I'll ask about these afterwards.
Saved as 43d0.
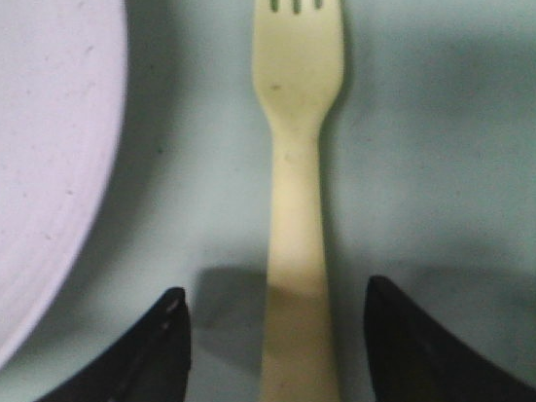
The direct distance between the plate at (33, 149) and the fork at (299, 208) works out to 7.8 centimetres.
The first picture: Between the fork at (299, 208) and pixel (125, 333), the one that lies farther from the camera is the fork at (299, 208).
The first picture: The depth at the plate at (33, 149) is 13.8 centimetres.
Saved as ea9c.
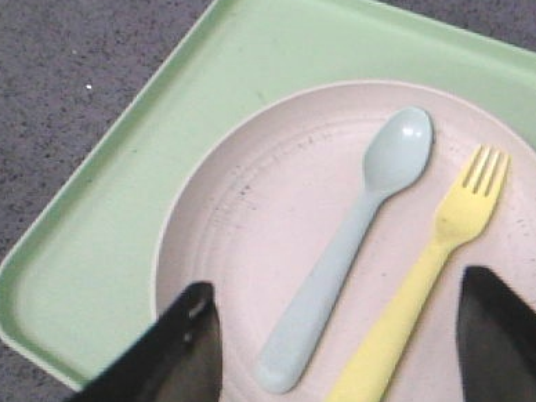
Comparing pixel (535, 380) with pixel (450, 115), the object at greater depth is pixel (450, 115).
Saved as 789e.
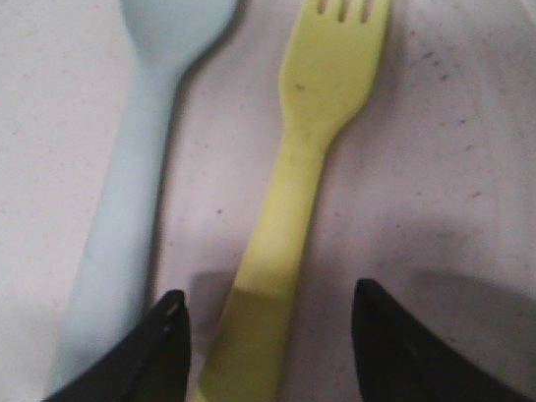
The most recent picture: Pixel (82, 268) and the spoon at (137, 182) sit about 2.6 centimetres from each other.
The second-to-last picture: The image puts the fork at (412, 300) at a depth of 32.6 centimetres.
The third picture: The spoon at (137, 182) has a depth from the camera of 12.8 centimetres.
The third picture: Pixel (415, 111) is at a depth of 13.6 centimetres.
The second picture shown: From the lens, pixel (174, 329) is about 9.7 centimetres away.
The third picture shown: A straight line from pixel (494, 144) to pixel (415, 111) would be 2.3 centimetres long.
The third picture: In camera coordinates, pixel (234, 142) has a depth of 13.3 centimetres.
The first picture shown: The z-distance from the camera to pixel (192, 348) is 12.4 centimetres.
